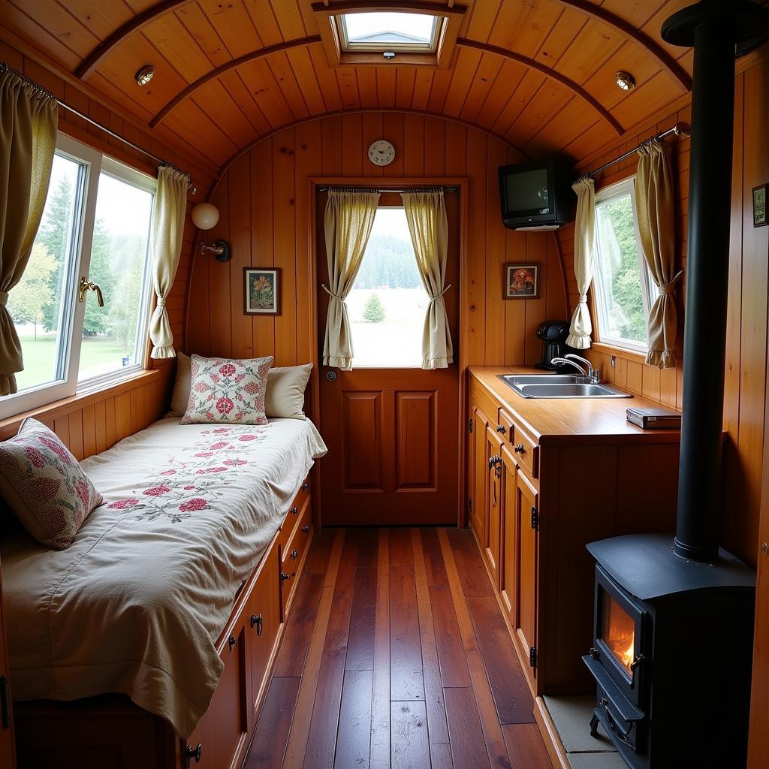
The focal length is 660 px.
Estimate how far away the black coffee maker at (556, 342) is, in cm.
410.2
